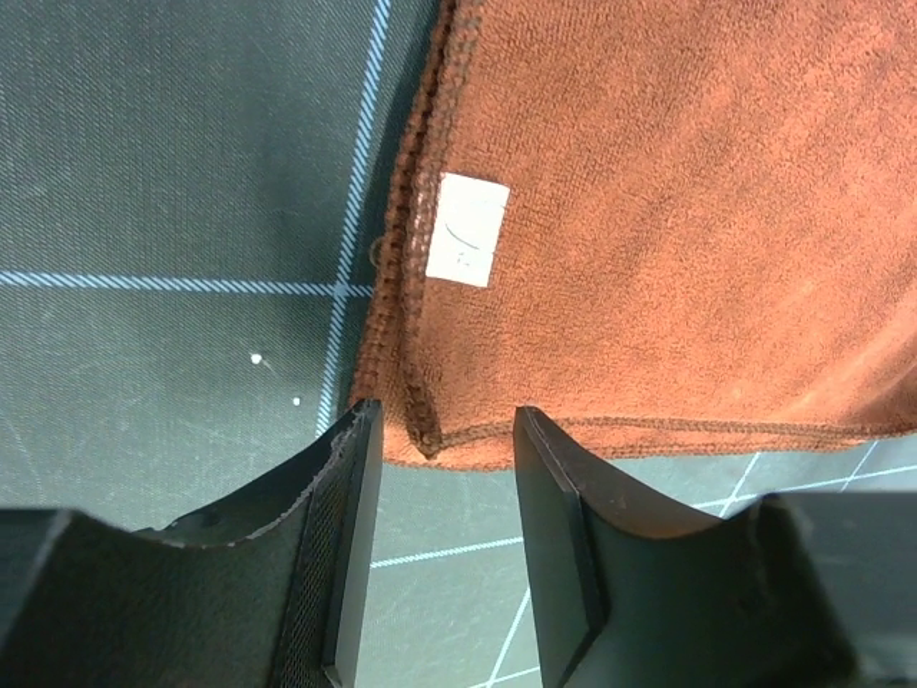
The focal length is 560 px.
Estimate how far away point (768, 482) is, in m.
0.29
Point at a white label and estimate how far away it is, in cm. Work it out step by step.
Position in the image: (473, 204)
Endpoints: (455, 282), (476, 179)
Size in pixels = sqrt((476 - 455)^2 + (282 - 179)^2) = 105 px
Physical size ≈ 2.7 cm
Distance = focal length * physical size / size in pixels = 560 * 2.7 / 105 = 14.4 cm
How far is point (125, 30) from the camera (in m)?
0.10
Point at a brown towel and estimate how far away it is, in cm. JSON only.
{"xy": [702, 287], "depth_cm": 18.7}
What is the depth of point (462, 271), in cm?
14.7
